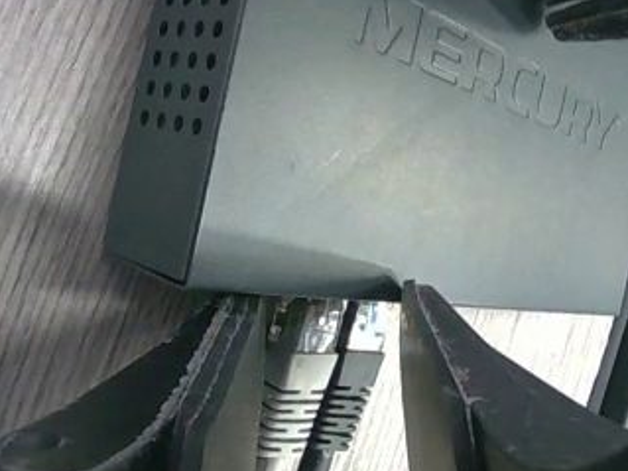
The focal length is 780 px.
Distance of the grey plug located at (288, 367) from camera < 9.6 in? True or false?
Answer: True
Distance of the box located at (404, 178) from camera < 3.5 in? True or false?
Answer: False
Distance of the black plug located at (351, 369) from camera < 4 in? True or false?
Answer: False
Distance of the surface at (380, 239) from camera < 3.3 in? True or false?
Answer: False
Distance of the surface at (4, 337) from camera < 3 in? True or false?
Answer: False
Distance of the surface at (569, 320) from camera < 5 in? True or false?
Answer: False
